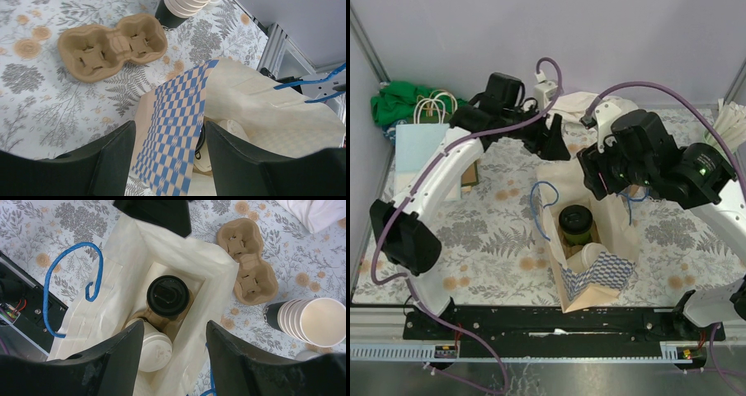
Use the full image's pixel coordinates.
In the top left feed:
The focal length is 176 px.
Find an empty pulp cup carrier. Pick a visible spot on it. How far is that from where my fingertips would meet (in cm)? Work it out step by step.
Where the fingertips would meet: at (171, 122), depth ≈ 14.9 cm
Empty pulp cup carrier: at (112, 45), depth ≈ 35.2 cm
Forward = object depth − fingertip depth = 35.2 − 14.9 = 20.3 cm
Right of the fingertips ≈ -12.2 cm
Down from the fingertips ≈ -12.9 cm
Straight-line distance = √(forward² + right² + down²) = √(20.3² + (-12.2)² + (-12.9)²) = 27.0 cm
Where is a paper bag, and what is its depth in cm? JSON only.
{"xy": [175, 135], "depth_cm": 19.9}
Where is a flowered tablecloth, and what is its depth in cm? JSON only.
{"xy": [33, 94], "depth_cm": 33.3}
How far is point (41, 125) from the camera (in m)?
0.332
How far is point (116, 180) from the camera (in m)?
0.099
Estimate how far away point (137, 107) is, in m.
0.413
